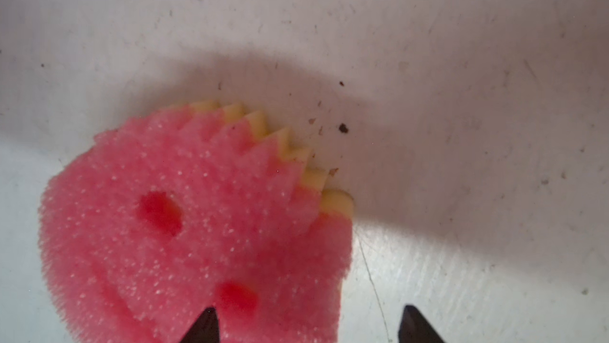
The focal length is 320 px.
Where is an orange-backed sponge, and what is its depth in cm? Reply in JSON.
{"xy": [190, 217], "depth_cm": 9.6}
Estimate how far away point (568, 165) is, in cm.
11.1
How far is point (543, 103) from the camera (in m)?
0.107
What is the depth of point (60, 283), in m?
0.111
